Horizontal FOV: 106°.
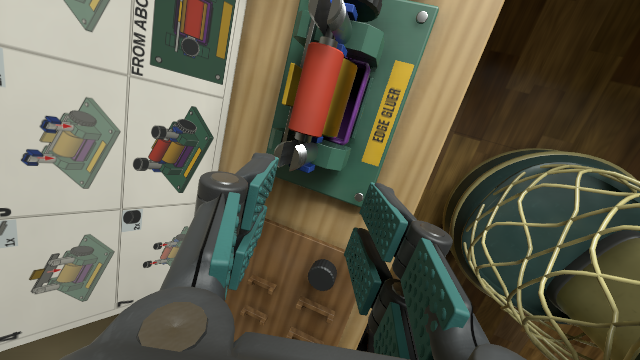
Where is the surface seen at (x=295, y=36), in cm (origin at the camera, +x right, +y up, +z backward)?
(-2.1, 12.2, -20.7)

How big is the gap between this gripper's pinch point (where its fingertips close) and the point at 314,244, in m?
0.176

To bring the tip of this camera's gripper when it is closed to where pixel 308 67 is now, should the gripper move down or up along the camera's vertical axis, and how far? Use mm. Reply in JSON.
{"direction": "up", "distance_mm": 104}

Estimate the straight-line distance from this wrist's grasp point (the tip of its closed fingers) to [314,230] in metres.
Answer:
0.177

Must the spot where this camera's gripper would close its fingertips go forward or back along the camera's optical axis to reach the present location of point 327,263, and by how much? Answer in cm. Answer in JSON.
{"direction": "forward", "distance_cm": 16.1}

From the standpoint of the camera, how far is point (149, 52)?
0.727 feet

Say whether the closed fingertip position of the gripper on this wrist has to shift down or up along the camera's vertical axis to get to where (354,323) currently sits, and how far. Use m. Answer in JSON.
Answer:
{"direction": "down", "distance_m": 0.161}

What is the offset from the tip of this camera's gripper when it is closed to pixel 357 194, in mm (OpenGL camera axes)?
(43, 7, -135)

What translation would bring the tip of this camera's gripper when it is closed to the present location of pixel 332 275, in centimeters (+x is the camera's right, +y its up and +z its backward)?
(1.7, -8.6, -15.1)

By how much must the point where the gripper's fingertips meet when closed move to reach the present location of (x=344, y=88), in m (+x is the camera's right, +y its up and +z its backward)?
(0.024, 0.100, -0.079)

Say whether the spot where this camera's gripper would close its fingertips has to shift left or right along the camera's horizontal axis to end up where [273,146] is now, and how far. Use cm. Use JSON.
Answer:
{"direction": "left", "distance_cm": 4.1}

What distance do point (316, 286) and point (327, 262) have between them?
30mm

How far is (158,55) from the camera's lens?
22.7cm

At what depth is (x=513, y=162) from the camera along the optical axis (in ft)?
2.584

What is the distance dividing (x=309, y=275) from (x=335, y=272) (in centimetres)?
3.1

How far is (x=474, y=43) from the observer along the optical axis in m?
0.220

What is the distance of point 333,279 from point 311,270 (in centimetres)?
2.7

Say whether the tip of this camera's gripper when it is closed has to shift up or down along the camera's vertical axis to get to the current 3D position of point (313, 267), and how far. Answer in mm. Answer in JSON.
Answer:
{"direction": "down", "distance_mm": 79}

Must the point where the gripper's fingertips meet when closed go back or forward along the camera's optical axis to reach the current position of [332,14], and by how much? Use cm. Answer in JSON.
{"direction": "forward", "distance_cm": 2.3}

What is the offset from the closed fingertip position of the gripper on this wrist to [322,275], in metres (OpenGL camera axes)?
(0.006, -0.087, -0.153)
